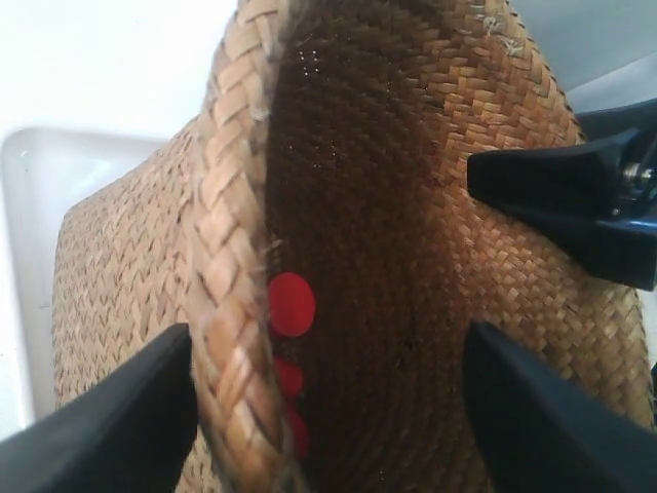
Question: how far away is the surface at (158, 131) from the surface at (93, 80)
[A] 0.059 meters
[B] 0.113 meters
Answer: A

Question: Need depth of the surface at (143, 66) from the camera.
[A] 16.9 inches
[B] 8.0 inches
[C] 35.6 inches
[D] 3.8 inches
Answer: A

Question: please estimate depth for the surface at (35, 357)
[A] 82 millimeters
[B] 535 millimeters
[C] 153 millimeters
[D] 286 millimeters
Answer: D

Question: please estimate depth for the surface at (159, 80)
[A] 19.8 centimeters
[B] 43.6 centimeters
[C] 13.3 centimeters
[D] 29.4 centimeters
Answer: B

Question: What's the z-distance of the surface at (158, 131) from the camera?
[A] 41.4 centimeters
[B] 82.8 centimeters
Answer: A

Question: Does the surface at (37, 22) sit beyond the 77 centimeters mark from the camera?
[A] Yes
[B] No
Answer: B

